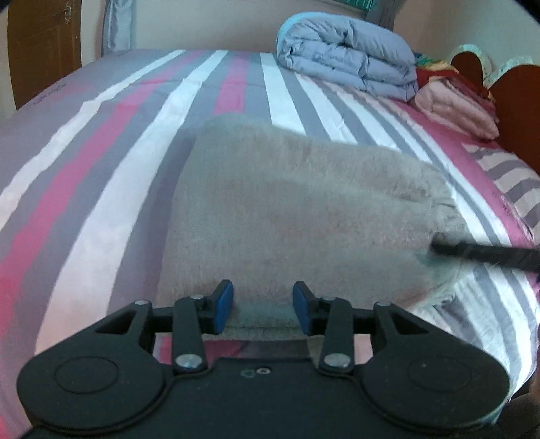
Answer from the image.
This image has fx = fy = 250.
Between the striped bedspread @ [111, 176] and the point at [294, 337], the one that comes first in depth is the point at [294, 337].
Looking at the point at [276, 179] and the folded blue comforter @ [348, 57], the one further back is the folded blue comforter @ [348, 57].
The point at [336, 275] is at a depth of 181 mm.
